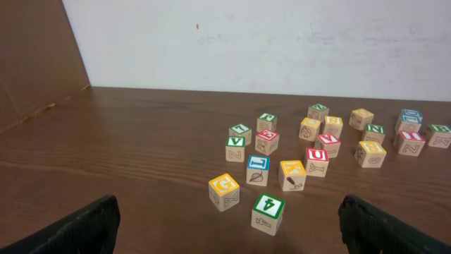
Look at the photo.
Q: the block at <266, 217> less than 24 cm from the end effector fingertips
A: Yes
